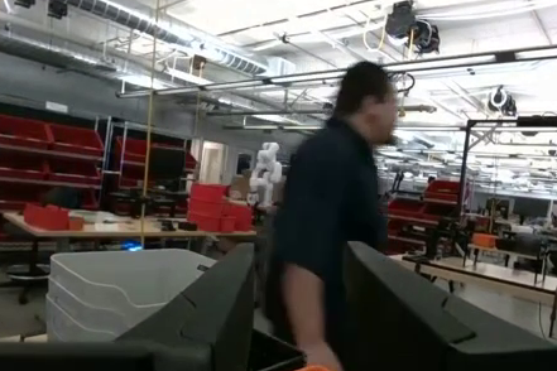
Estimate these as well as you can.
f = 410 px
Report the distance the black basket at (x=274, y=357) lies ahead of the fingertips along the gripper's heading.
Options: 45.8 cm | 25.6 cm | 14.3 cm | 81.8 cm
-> 25.6 cm
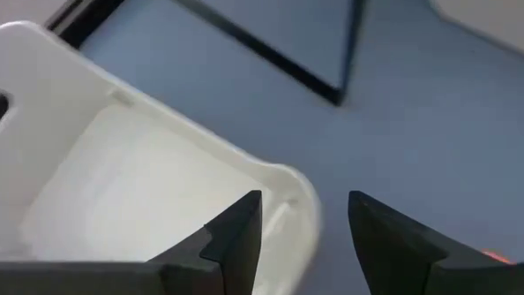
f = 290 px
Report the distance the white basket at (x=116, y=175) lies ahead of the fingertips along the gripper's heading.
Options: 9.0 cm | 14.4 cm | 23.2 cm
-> 9.0 cm
